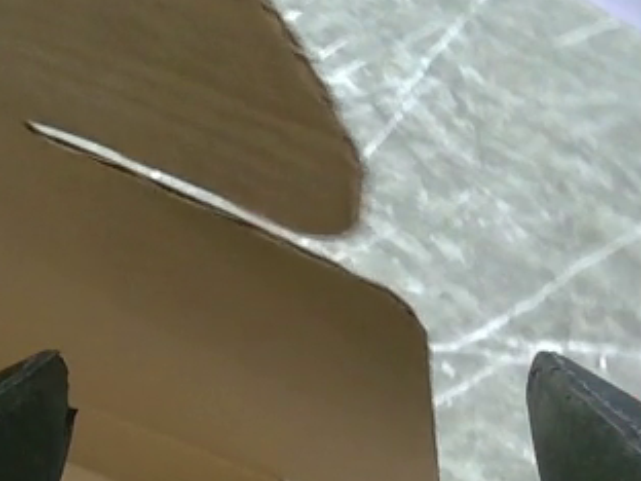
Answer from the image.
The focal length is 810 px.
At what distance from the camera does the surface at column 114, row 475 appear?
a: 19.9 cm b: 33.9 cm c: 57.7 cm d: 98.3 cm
b: 33.9 cm

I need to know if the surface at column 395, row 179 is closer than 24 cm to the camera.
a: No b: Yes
a: No

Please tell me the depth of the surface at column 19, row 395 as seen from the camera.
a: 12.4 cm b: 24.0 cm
a: 12.4 cm

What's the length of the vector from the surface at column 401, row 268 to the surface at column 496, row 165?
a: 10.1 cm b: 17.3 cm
a: 10.1 cm

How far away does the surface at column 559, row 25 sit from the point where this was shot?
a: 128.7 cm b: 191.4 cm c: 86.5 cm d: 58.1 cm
d: 58.1 cm

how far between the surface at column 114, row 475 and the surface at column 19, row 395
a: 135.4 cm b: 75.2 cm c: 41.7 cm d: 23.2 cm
d: 23.2 cm

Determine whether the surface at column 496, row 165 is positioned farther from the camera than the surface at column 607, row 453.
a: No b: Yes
b: Yes

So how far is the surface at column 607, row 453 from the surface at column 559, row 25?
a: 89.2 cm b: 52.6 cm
b: 52.6 cm

